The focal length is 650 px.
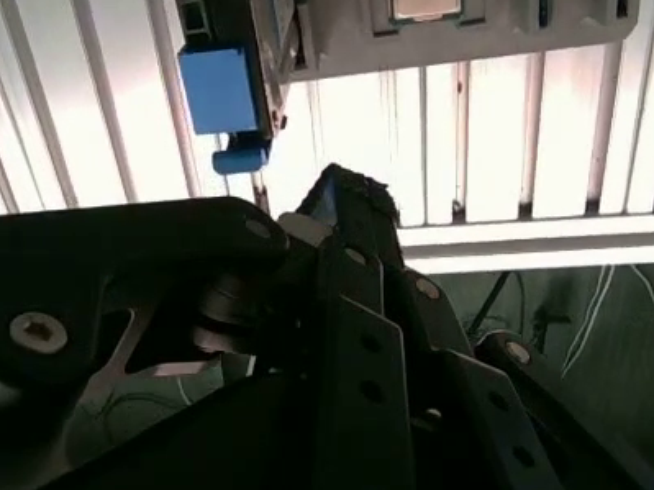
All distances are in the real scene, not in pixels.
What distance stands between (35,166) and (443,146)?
0.810 feet

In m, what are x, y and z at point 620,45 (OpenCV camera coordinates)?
(0.156, -0.106, 0.347)

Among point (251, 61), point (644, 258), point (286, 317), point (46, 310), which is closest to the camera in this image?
point (46, 310)

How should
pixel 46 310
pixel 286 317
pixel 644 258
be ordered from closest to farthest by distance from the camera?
pixel 46 310 < pixel 286 317 < pixel 644 258

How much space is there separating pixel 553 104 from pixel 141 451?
0.34 meters

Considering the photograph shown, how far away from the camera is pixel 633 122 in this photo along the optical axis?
368 mm

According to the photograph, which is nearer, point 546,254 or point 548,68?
point 548,68

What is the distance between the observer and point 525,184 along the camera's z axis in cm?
39.6

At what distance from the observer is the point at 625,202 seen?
0.39 m

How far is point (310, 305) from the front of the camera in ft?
0.35

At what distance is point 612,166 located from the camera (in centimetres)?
38.2

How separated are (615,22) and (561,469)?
270 mm

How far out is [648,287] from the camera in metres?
1.43

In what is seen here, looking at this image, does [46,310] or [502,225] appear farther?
[502,225]

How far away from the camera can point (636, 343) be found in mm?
1513

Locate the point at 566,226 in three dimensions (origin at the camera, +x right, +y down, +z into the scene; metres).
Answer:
(0.147, -0.011, 0.402)

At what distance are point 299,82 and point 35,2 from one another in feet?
0.48

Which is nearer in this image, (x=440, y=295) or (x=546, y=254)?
(x=440, y=295)

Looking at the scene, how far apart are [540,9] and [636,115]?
0.329ft

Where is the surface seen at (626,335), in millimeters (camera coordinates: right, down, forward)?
(687, 206, 1502)

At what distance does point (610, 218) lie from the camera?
39.8cm

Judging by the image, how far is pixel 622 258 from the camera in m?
0.41

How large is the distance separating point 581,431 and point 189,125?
0.31m
